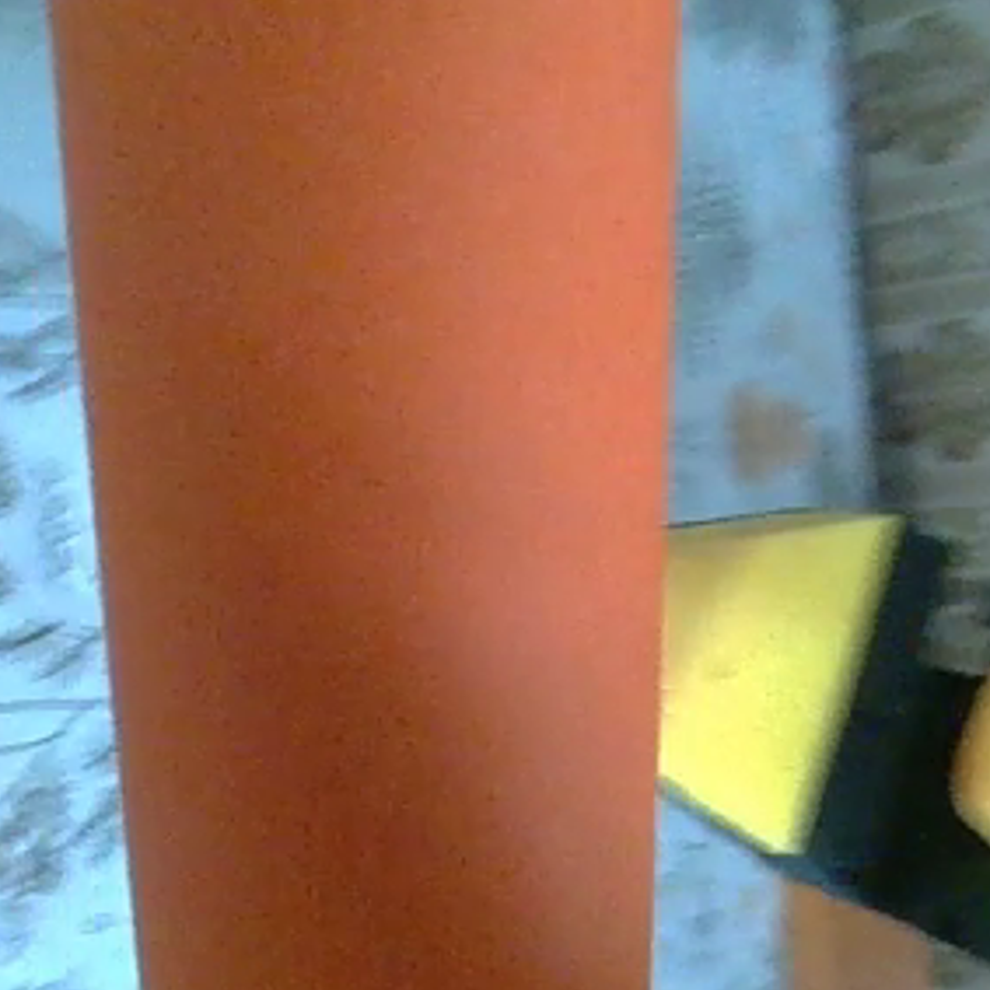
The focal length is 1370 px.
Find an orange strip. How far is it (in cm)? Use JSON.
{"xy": [369, 50], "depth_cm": 4.4}
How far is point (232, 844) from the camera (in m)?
0.053
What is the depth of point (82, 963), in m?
0.259
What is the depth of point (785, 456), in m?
0.543
